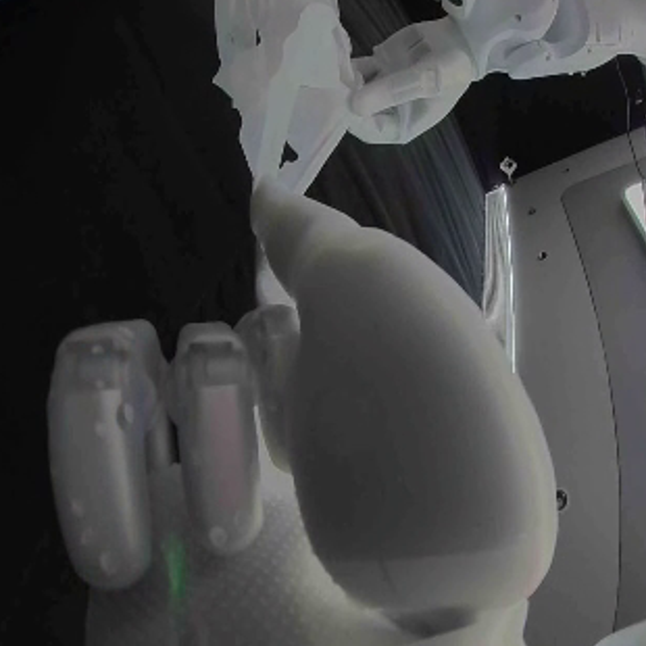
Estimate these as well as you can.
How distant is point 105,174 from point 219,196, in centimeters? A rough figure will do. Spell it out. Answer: Twenty-three centimetres
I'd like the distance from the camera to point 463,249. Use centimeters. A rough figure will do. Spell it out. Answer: One hundred sixty-two centimetres
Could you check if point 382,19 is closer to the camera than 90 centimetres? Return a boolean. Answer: False
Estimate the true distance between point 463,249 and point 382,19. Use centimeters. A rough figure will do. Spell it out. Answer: One hundred thirty centimetres
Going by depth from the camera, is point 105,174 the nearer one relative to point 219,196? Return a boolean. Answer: True
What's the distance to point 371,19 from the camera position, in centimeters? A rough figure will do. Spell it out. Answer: One hundred twenty-one centimetres
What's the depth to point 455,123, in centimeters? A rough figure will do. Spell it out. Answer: Two hundred four centimetres
